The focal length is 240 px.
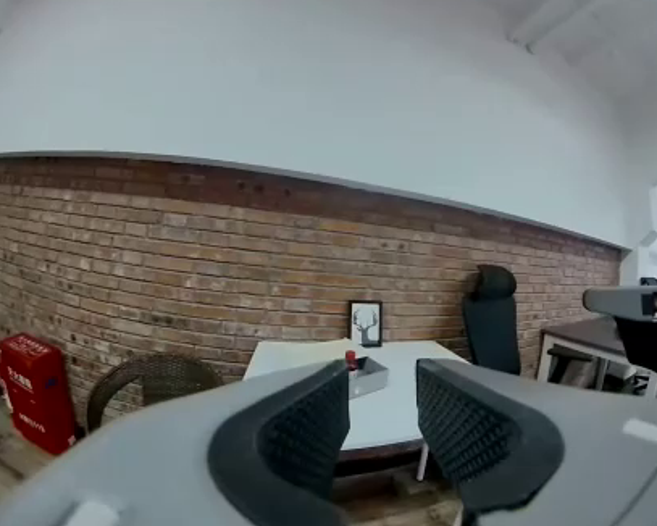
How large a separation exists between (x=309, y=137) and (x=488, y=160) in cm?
88.7

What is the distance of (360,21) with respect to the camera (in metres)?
0.892

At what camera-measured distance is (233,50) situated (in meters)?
0.837

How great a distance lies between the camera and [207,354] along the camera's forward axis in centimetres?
100.2

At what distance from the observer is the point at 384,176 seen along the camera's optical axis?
0.926m

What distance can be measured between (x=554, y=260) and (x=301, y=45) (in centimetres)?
199.0

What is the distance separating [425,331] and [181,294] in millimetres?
1103

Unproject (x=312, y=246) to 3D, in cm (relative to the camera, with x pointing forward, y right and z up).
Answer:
(104.2, -6.9, 7.1)

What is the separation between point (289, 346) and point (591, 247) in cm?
237.1

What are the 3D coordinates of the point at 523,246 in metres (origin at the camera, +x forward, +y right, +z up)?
(1.181, 1.184, 0.089)

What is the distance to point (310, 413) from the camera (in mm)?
86

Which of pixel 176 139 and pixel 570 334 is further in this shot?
pixel 570 334

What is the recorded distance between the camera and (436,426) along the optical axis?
0.090 metres

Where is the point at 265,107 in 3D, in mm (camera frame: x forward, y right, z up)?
(866, -272, 603)

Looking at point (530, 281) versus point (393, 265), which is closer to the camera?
point (393, 265)

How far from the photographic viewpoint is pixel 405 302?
3.591 feet

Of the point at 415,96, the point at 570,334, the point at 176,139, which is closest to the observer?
the point at 176,139

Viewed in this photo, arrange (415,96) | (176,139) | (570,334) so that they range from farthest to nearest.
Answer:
(570,334)
(415,96)
(176,139)

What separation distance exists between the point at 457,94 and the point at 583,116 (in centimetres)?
149.0

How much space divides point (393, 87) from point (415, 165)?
0.394 metres

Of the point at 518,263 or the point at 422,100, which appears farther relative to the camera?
the point at 518,263

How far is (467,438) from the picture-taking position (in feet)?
0.226

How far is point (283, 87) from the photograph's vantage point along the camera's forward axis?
2.853 feet
